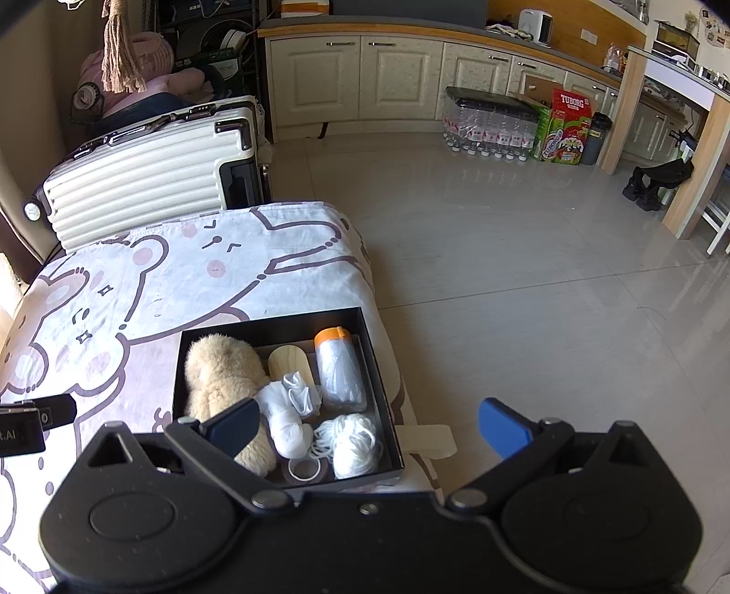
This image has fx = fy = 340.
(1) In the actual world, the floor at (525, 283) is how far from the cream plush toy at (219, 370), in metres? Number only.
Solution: 0.704
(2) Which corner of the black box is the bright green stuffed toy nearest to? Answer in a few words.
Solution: It's cream, not green; nearest the top left
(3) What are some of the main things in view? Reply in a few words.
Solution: Bed, suitcase, box of items, cabinets, bottles, gripper
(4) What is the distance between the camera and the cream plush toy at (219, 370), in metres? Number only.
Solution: 0.292
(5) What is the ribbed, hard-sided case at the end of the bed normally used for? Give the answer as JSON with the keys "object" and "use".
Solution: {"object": "suitcase", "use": "carrying clothes and belongings when travelling"}
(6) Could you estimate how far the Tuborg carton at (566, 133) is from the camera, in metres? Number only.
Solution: 1.201
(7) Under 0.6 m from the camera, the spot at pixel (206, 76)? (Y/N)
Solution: N.
